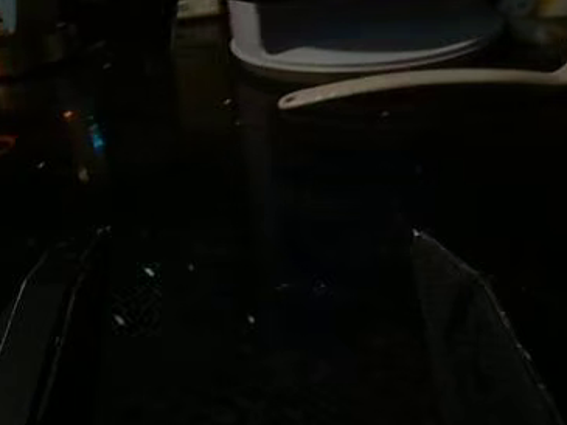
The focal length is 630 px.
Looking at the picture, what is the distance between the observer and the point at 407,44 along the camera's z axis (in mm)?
493

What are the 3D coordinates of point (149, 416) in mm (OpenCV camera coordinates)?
(-44, 66, 208)

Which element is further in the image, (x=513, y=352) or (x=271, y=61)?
(x=271, y=61)

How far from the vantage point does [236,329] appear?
24.3 cm

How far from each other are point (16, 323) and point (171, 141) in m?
0.350

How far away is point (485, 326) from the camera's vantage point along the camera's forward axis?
0.086 metres

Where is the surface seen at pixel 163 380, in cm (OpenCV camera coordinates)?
(-4.2, 5.8, 22.2)

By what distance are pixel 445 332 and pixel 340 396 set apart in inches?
4.66

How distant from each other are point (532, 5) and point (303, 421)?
0.436 meters

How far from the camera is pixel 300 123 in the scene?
425 mm

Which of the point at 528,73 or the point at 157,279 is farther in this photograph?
the point at 528,73

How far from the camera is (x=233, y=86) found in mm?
522

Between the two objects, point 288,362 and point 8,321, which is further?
point 288,362

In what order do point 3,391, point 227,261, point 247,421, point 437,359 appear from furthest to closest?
1. point 227,261
2. point 247,421
3. point 437,359
4. point 3,391

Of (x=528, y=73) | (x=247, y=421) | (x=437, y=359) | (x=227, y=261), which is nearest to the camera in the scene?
(x=437, y=359)

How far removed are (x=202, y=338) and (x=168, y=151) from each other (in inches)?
7.53

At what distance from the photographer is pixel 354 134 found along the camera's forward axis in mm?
397

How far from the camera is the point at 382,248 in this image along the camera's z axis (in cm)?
28.0

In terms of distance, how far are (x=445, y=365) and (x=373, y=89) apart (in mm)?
357

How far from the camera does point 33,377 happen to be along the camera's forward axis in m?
0.070

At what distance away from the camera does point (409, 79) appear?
0.433 meters

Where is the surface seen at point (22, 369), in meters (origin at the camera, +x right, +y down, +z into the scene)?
(-0.030, 0.018, 0.071)

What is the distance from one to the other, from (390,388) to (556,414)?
14.3 centimetres
